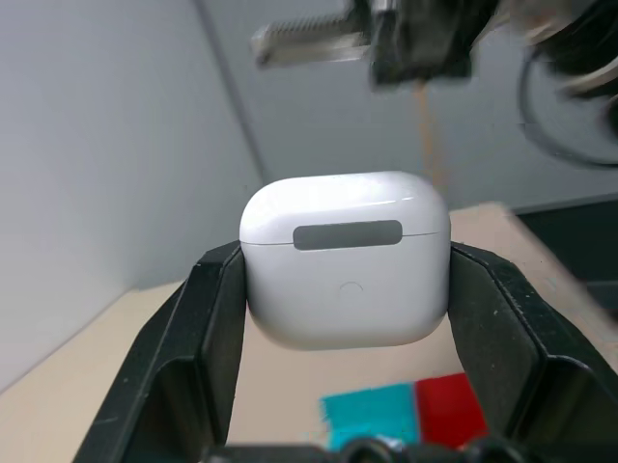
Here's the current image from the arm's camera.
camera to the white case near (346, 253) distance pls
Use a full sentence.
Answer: The z-distance from the camera to the white case near (346, 253) is 0.088 m.
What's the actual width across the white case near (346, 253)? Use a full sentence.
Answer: Side to side, the width of the white case near (346, 253) is about 0.048 m.
